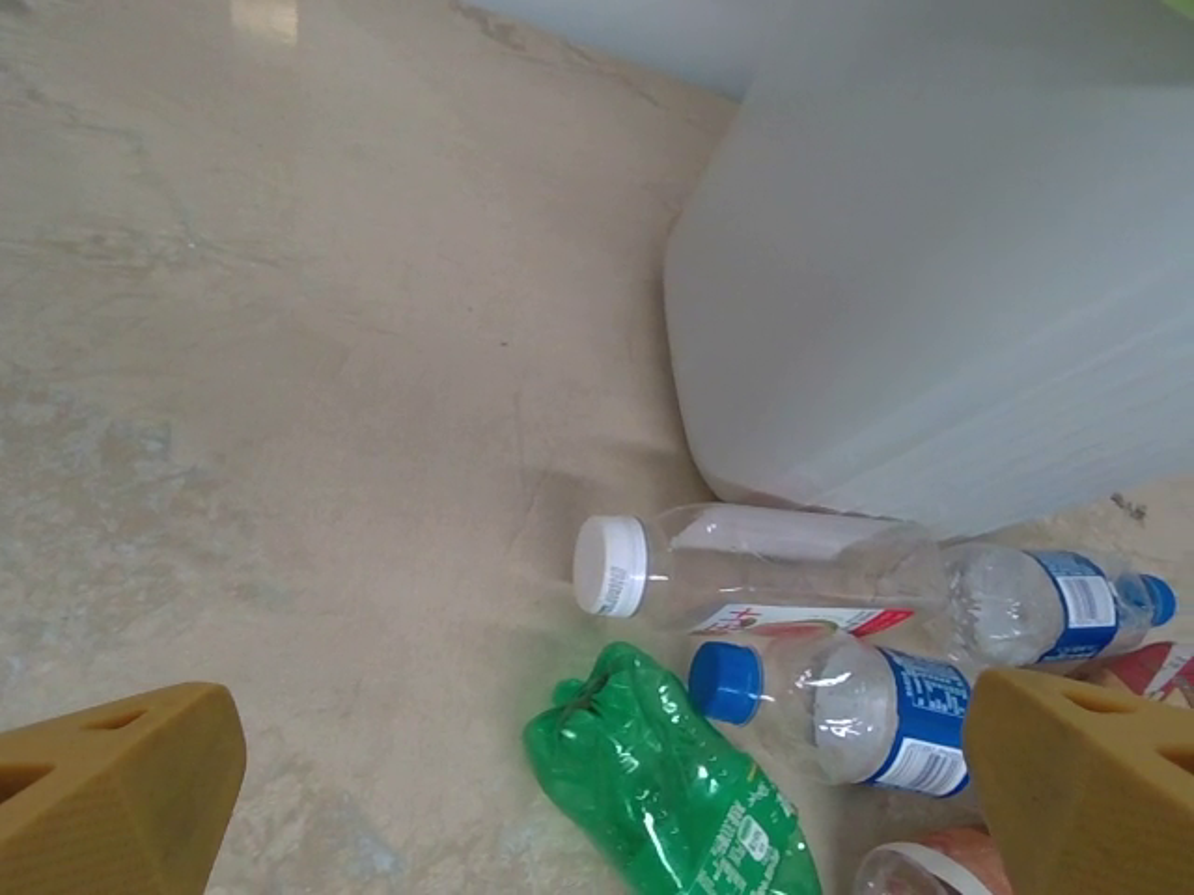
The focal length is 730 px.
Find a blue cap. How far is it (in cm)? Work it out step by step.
Pixel: (728, 670)
Edge pixels: (718, 718), (733, 645)
Apparent size = √((733 − 718)² + (718 − 645)²) = 75 px
Real size ≈ 2.9 cm
Depth = focal length × real size / apparent size = 730 × 2.9 / 75 = 28.2 cm
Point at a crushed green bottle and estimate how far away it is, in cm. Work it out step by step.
Pixel: (678, 806)
Edge pixels: (610, 861), (734, 748)
Apparent size = √((734 − 610)² + (861 − 748)²) = 168 px
Real size ≈ 6.1 cm
Depth = focal length × real size / apparent size = 730 × 6.1 / 168 = 26.5 cm
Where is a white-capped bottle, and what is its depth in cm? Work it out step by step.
Pixel: (711, 567)
Edge pixels: (758, 508), (758, 633)
Apparent size = 633 − 508 = 125 px
Real size ≈ 5.1 cm
Depth = focal length × real size / apparent size = 730 × 5.1 / 125 = 29.8 cm
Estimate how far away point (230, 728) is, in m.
0.09
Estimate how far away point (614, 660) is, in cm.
27.5
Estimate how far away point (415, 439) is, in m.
0.33
